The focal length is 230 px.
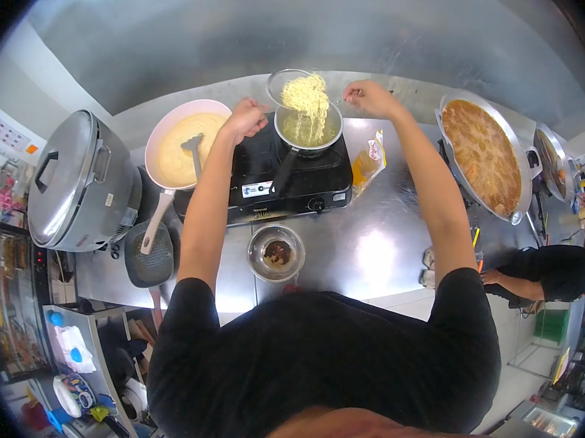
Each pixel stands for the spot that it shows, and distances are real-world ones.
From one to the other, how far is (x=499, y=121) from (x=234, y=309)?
129.4 cm

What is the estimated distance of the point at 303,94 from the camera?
499mm

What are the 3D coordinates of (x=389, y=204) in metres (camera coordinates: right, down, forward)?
(0.377, -0.057, 0.814)

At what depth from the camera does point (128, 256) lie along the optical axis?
72.7cm

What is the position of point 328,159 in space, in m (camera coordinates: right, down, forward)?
(0.110, -0.181, 0.665)

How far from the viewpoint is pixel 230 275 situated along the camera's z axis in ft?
2.391

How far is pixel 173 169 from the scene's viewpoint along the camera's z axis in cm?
62.7

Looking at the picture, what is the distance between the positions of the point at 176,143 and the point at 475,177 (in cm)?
96.4

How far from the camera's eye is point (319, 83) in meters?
0.509

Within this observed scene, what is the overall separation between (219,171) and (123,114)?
1.064m

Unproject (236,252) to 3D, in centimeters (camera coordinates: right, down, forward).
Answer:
(-19.3, 11.4, 75.6)

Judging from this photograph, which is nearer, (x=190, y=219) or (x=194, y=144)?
(x=190, y=219)

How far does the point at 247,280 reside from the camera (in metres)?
0.736

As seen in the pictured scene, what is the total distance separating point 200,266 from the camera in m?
0.355

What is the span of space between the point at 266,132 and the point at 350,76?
0.535 meters

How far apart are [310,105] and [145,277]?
0.821 metres

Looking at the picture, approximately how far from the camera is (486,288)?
83.7 centimetres

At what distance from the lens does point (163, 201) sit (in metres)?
0.544

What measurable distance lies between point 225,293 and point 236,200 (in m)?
0.314
